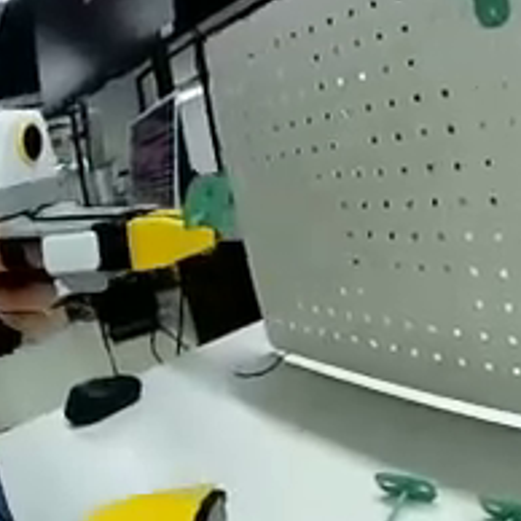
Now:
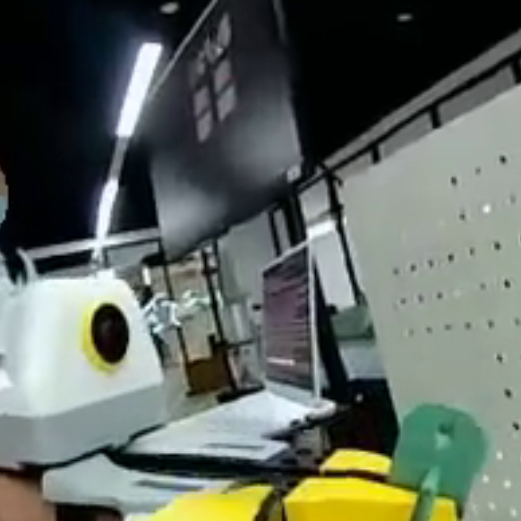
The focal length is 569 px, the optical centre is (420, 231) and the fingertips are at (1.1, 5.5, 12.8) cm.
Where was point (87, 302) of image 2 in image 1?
[21, 122]
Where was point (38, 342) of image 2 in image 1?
out of view
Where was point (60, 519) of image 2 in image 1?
[2, 254]
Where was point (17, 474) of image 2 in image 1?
out of view
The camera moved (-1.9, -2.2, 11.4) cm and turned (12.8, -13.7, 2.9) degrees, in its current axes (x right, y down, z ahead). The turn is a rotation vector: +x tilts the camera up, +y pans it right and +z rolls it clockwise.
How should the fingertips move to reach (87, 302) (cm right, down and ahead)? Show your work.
Same point in image 1: (21, 122)
Lens distortion: too large to triangulate
Depth by eye ≈ 17.6 cm
Right of the camera ≈ -11.8 cm
Down from the camera ≈ 2.5 cm
Offset = (right, down, depth) - fingertips = (-11.8, 2.5, 17.6) - (1.1, 5.5, 12.8) = (-12.9, -3.0, 4.8) cm
Is that point where the fingertips would close? no
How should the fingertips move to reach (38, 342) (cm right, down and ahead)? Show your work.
Same point in image 1: out of view, so can't triangulate
Depth by eye ≈ 15.6 cm
Right of the camera ≈ -12.7 cm
Down from the camera ≈ 3.7 cm
Offset = (right, down, depth) - fingertips = (-12.7, 3.7, 15.6) - (1.1, 5.5, 12.8) = (-13.8, -1.8, 2.8) cm
Is that point where the fingertips would close? no
